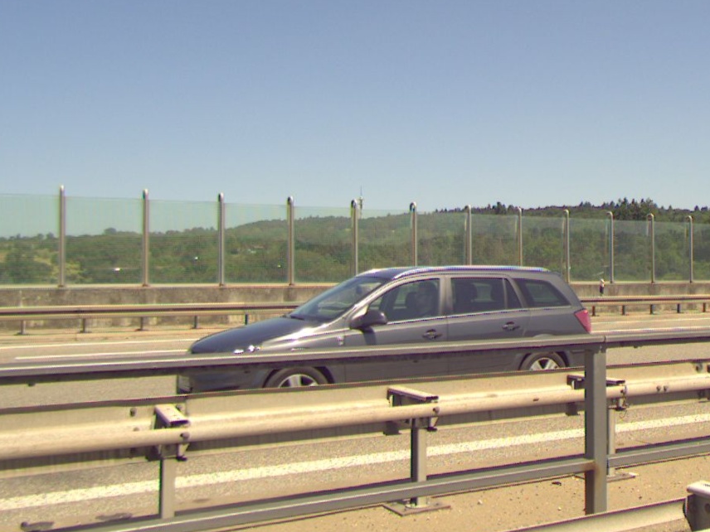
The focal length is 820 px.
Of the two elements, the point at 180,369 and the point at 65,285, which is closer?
the point at 180,369

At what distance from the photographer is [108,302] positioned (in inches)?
843

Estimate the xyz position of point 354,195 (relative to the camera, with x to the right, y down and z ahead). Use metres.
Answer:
(0.05, -2.08, 25.08)

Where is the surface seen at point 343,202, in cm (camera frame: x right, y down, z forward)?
(-28, -187, 2533)

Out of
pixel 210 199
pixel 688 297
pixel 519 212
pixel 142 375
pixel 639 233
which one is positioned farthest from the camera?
pixel 639 233

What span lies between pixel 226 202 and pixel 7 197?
531 cm

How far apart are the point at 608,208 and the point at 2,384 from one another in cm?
2273

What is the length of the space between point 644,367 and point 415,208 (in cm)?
2041

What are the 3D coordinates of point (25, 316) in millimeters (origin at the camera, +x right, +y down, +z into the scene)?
(-7732, 1156, 21088)

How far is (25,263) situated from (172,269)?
356 cm

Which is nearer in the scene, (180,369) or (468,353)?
(468,353)

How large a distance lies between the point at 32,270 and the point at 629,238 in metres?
19.6

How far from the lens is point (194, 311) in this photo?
23341mm

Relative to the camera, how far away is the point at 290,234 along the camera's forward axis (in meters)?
24.6

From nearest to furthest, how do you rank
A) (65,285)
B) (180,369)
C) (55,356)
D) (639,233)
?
(180,369), (55,356), (65,285), (639,233)

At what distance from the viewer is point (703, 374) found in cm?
532

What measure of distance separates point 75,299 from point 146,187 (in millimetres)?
3314

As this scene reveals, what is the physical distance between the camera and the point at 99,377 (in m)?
11.9

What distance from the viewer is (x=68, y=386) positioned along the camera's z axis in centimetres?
1115

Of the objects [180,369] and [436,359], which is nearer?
[436,359]

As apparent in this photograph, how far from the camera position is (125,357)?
1481cm

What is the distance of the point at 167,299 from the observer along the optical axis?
21912 millimetres

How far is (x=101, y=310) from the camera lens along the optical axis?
21.4 metres
